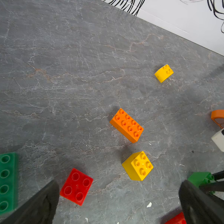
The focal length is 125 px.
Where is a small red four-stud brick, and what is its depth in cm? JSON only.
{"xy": [77, 186], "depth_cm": 15.8}
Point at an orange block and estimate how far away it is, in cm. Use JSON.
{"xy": [126, 125], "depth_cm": 24.2}
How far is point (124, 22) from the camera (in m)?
0.390
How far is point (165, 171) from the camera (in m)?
0.264
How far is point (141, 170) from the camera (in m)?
0.200
